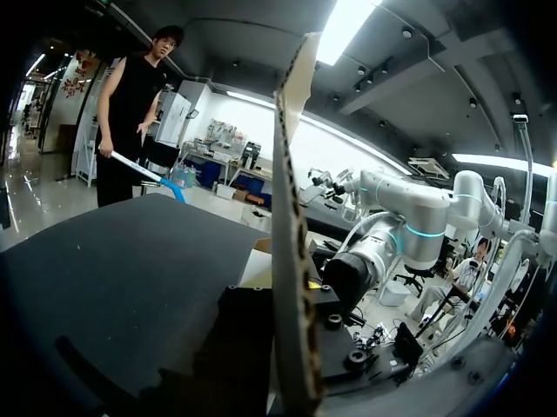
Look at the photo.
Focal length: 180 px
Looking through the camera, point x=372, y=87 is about 2.48 metres away.
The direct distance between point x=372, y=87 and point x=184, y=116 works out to 4.20 metres.
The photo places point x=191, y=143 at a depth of 4.15 metres.
